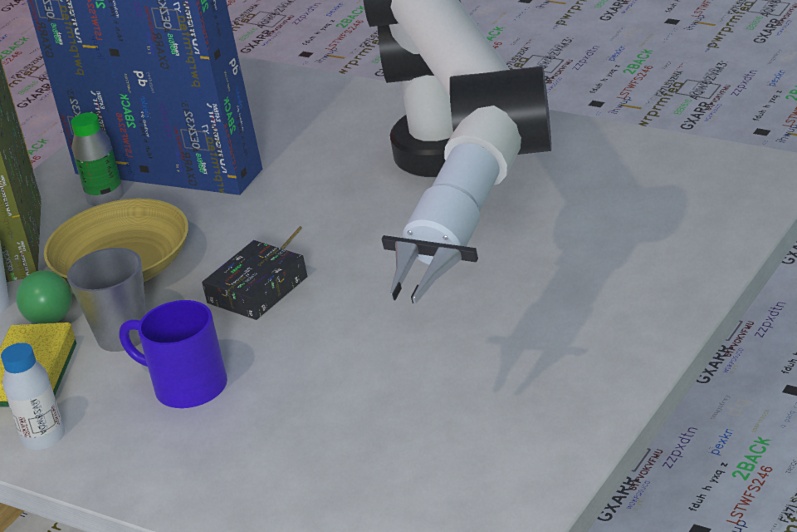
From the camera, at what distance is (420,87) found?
2.172m

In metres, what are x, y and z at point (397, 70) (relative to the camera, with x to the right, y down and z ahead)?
(-0.001, -0.208, 2.151)

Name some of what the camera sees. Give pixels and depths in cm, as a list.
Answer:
- ball (44, 298): 204.9 cm
- mug (178, 352): 189.8 cm

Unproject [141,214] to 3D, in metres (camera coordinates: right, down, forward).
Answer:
(-0.280, -0.056, 2.194)

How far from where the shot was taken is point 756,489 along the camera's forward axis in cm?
282.4

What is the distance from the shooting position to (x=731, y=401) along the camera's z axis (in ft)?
9.809

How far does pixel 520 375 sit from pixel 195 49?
52.9cm

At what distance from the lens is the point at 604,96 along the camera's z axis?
12.387 feet

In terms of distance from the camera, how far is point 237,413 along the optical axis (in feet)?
6.286

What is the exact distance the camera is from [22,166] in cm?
220.2

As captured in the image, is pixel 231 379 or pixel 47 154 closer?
pixel 231 379

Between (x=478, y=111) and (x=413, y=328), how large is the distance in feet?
0.804

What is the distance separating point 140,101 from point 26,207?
0.173 meters

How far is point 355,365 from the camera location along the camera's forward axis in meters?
1.951

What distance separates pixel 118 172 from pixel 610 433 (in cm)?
72.7

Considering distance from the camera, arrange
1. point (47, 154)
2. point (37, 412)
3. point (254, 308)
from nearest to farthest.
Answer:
point (37, 412) → point (254, 308) → point (47, 154)

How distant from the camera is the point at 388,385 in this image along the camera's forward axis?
1.918 metres
